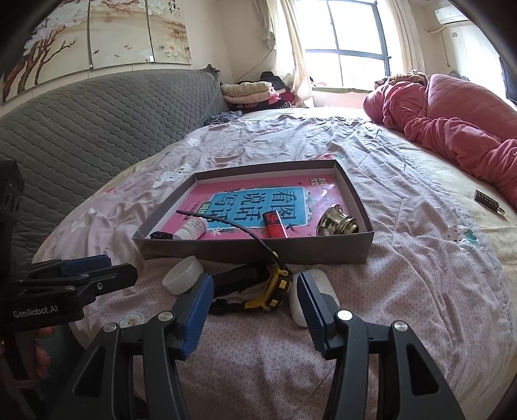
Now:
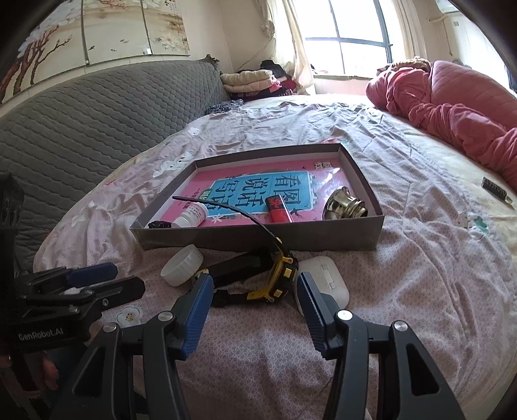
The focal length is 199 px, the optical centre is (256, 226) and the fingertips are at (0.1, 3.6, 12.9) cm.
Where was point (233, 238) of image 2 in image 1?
[231, 251]
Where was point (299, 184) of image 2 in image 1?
[294, 200]
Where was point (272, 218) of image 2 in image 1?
[269, 233]
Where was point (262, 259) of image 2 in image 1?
[259, 271]
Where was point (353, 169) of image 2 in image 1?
[347, 186]
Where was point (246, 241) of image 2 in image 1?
[243, 254]
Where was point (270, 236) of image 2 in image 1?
[266, 250]
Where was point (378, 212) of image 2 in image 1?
[369, 228]
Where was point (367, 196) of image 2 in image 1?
[359, 213]
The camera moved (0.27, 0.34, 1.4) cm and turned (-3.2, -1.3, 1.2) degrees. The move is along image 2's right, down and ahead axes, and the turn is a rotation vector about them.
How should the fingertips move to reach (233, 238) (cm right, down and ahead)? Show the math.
Same point in image 1: (231, 251)
Lens distortion: small
With the camera's turn undone = (231, 251) rotated by (3.2, 1.3, -1.2) degrees = (236, 240)
Shift in x = 236 − 233 = 3 px, too small to triangulate
Depth ≈ 19.9 cm
Right of the camera = (x − centre x) × depth / focal length = (233 − 256) × 19.9 / 199 = -2.3 cm
Down from the camera = (y − centre y) × depth / focal length = (238 − 226) × 19.9 / 199 = 1.2 cm
From the fingertips = (right, down, depth) − fingertips = (-2.3, 1.2, 19.9) − (0.1, 3.6, 12.9) = (-2.4, -2.4, 7.0) cm
Would closing now pinch that exact spot? no
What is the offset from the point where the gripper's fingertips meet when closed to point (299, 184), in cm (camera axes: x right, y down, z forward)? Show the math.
Same point in image 1: (294, 200)
Lens distortion: small
With the camera's turn undone = (294, 200) rotated by (3.2, 1.3, -1.2) degrees = (298, 188)
Shift in y = 188 − 184 = 4 px, too small to triangulate
Depth ≈ 28.6 cm
Right of the camera ≈ 6.3 cm
Down from the camera ≈ -6.2 cm
From the fingertips = (right, down, depth) − fingertips = (6.3, -6.2, 28.6) − (0.1, 3.6, 12.9) = (6.2, -9.8, 15.7) cm
Would closing now pinch that exact spot? no
